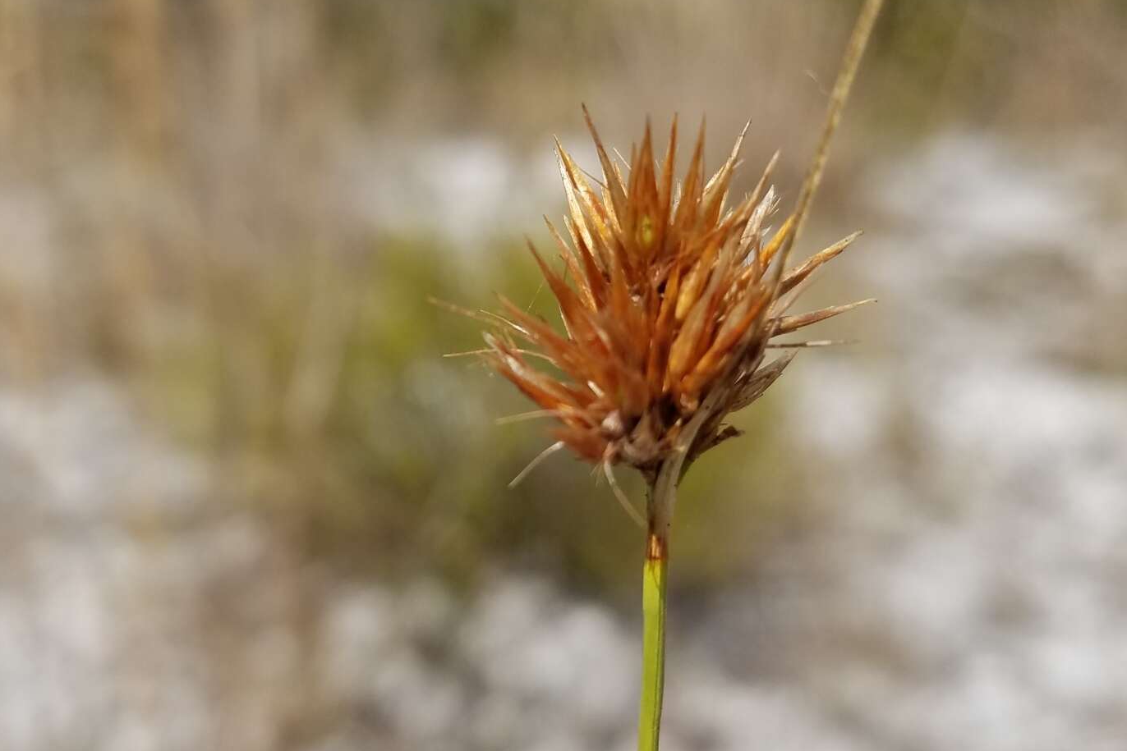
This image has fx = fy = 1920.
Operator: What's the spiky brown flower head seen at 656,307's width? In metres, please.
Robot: 0.016 m
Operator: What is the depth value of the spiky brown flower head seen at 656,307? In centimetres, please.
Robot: 8.6 cm
